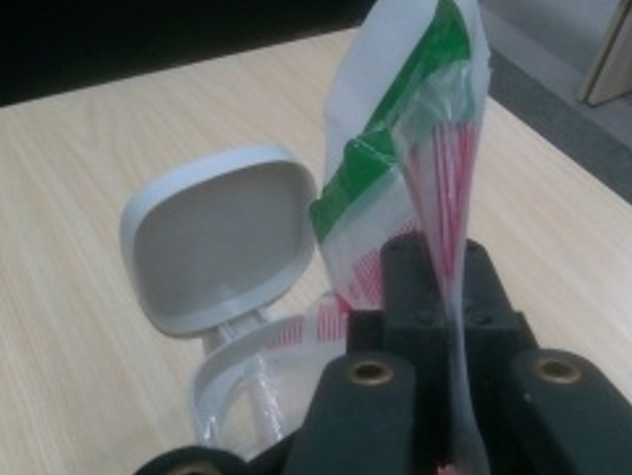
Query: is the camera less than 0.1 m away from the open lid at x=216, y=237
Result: No
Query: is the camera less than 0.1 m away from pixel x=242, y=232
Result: No
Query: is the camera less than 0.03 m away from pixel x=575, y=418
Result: No
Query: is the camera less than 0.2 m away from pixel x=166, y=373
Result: No
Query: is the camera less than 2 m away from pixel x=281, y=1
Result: Yes
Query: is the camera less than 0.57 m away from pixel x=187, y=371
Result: Yes
